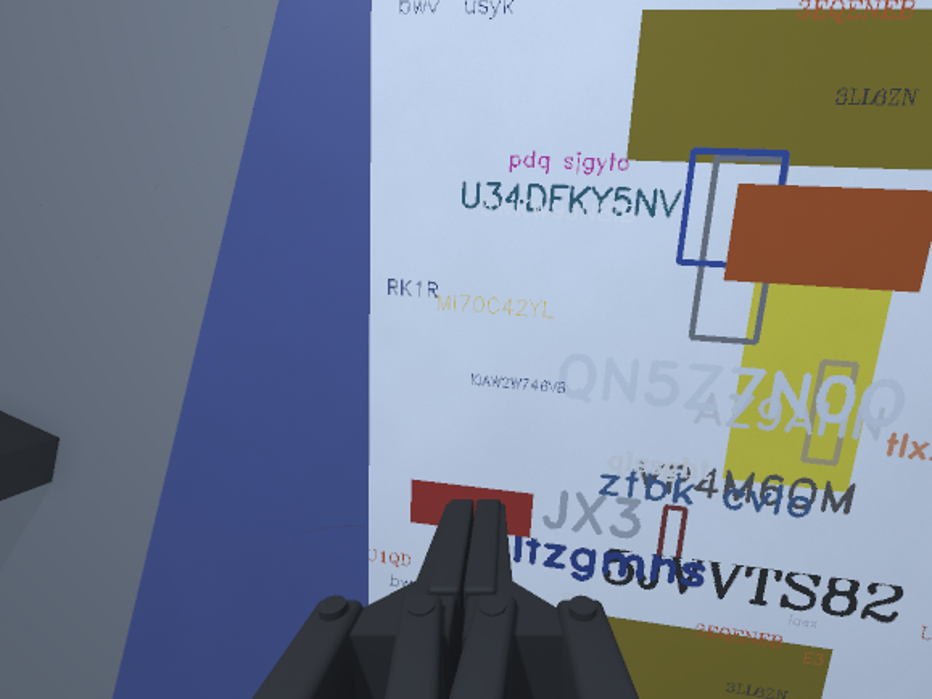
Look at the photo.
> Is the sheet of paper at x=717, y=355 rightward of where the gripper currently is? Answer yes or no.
yes
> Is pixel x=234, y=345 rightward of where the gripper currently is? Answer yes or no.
no
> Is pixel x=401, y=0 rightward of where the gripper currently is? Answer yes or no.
no
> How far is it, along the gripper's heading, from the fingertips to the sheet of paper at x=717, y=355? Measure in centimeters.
2.9 centimeters
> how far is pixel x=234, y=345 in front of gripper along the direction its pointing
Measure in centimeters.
4.8 centimeters
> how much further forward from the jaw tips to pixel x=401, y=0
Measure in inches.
1.8 inches
